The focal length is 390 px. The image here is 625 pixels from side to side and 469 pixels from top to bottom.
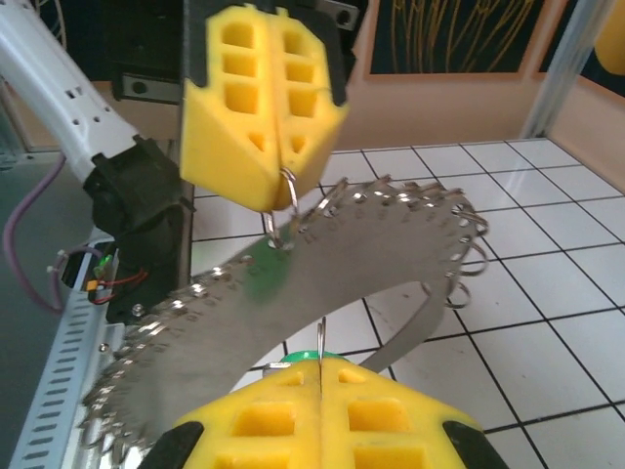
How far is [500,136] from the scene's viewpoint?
0.845 metres

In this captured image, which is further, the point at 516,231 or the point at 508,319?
the point at 516,231

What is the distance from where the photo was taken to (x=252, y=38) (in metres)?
0.123

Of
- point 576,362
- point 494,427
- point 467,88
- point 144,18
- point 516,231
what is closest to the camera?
point 144,18

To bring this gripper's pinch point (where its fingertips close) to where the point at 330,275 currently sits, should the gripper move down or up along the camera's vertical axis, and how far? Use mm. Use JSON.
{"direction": "up", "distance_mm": 22}

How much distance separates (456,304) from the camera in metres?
0.451

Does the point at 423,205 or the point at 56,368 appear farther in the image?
the point at 56,368

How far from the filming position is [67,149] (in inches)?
14.41

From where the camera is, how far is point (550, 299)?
1.520 feet

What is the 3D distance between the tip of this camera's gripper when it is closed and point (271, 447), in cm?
3.6

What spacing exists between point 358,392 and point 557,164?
2.603 ft

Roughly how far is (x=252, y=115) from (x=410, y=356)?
1.148 feet

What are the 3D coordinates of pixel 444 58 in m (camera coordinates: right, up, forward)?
(0.246, 0.335, 0.711)

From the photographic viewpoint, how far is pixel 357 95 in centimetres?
72.2

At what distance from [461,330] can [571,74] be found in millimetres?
638

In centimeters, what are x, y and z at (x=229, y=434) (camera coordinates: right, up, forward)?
(-1.3, -3.2, 6.2)

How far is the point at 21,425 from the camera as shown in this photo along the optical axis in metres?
0.332

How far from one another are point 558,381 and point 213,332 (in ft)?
1.304

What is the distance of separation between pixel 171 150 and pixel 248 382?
1.543 ft

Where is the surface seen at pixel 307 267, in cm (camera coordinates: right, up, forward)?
(-0.2, -0.9, 12.3)

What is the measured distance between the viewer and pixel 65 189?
588 millimetres

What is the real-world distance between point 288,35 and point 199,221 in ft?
1.463

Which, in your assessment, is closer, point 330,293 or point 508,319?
point 330,293

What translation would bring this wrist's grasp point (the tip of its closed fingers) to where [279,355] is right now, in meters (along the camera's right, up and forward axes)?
(-0.035, -0.084, 0.299)

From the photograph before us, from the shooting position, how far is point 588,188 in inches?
25.70

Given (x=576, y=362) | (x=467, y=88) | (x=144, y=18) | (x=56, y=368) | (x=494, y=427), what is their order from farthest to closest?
(x=467, y=88)
(x=576, y=362)
(x=56, y=368)
(x=494, y=427)
(x=144, y=18)

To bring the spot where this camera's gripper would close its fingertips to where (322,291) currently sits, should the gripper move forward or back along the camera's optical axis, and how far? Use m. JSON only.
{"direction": "forward", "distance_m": 0.039}
